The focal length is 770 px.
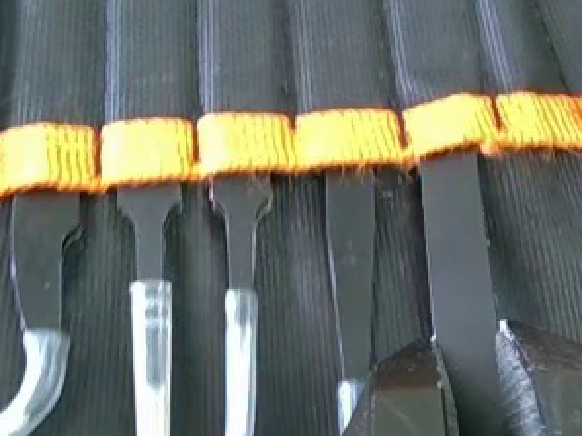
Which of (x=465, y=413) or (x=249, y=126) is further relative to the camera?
(x=249, y=126)

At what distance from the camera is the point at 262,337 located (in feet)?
0.36

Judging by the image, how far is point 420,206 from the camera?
11.8 cm

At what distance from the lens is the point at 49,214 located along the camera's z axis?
0.383ft

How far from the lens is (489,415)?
88 millimetres

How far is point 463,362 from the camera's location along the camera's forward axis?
0.09 m

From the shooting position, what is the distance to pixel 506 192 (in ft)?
0.39

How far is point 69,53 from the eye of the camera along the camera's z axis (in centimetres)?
13.0

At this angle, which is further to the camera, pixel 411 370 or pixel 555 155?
pixel 555 155

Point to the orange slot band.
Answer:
(301, 137)

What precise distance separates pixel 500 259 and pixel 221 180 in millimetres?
43

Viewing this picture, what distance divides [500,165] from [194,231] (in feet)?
0.16

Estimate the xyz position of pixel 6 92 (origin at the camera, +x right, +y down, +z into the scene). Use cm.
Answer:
(-4.3, -1.9, 12.8)

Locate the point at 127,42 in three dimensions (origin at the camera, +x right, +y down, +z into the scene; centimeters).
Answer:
(-2.5, -2.8, 13.0)

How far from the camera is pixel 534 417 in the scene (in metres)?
0.07

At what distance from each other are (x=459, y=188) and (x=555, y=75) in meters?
0.03

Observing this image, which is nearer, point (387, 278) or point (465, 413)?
point (465, 413)

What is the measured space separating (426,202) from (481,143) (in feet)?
0.05
